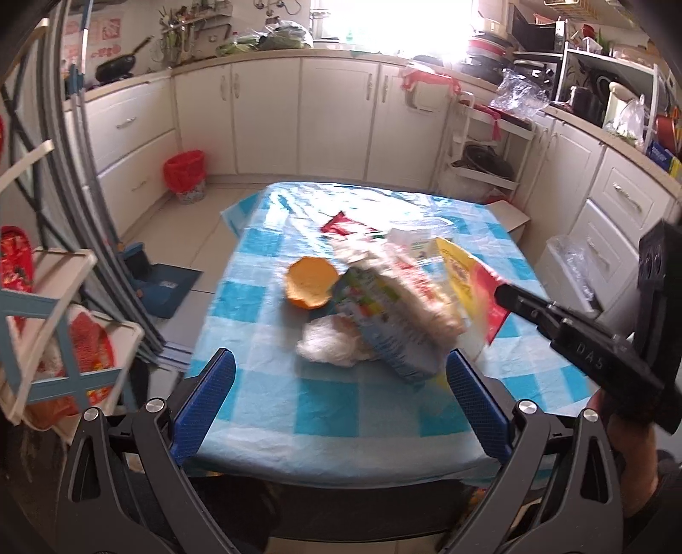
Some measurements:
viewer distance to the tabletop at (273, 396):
218 millimeters
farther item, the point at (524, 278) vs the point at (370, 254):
the point at (524, 278)
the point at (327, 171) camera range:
1339 millimeters
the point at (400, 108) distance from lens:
1057 millimeters
